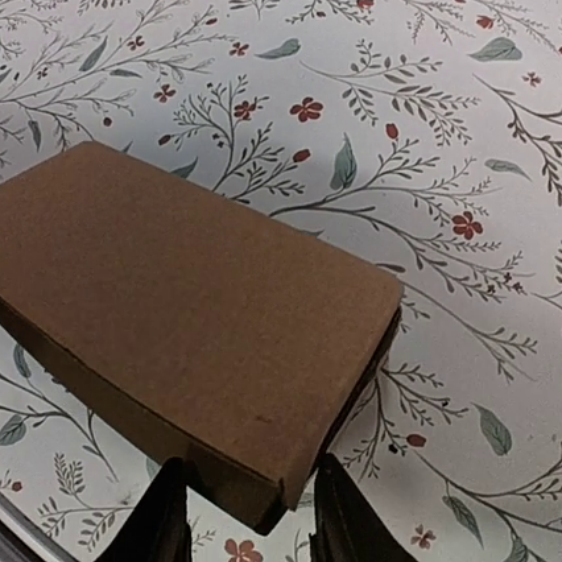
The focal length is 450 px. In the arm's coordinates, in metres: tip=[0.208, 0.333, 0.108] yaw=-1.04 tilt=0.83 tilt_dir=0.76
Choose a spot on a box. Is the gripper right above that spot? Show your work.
Box: at (222, 335)
Spot straight below the gripper: (304, 443)
Gap right in the picture ≈ 0.000 m
Gap up in the picture ≈ 0.030 m
Picture right, in the arm's axes = (cos(yaw), sin(yaw)) = (cos(-1.04), sin(-1.04)) = (0.506, -0.862)
Picture up, in the arm's axes = (-sin(yaw), cos(yaw)) = (0.862, 0.506)
Move = gap right * picture right + gap up * picture up = 0.000 * (0.506, -0.862) + 0.030 * (0.862, 0.506) = (0.026, 0.015) m
Target = tip + move = (0.208, 0.333) + (0.026, 0.015) = (0.234, 0.348) m
Length of the move = sqrt(0.026^2 + 0.015^2) = 0.030 m
Lined up (within 0.02 m)? 0.030 >= 0.02, so no
